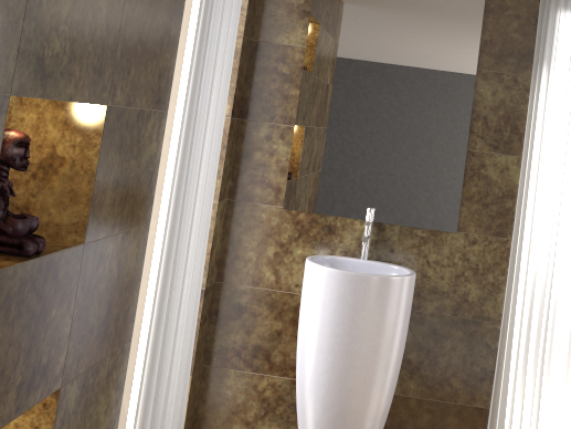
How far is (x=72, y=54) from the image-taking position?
7.32ft

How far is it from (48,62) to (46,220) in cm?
59

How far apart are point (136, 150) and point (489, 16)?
6.39ft

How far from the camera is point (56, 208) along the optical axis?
101 inches

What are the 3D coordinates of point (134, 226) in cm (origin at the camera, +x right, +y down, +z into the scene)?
(-45, 3, 298)

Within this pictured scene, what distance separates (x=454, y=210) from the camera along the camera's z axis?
4.19 meters

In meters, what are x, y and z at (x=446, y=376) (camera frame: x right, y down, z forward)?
(0.70, 0.68, 4.26)

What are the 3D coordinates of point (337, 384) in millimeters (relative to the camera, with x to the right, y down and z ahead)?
(208, 640, 3895)

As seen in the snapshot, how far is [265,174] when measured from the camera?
169 inches

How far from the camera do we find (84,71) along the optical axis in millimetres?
2326

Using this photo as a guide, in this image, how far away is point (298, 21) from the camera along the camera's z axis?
13.9ft

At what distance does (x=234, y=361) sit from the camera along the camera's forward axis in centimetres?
439

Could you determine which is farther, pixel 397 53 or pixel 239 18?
pixel 397 53

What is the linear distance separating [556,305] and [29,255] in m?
2.55

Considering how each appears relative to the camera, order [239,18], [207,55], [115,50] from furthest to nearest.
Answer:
1. [239,18]
2. [207,55]
3. [115,50]

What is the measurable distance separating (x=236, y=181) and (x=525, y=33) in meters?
1.44

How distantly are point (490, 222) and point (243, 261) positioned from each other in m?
1.10

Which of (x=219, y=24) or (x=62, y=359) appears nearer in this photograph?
(x=62, y=359)

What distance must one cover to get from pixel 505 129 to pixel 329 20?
919 mm

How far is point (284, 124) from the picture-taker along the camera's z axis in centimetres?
428

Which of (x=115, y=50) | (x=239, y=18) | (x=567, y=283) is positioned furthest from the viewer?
(x=567, y=283)

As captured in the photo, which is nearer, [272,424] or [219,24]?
[219,24]

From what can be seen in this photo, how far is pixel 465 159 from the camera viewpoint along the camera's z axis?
4166 mm
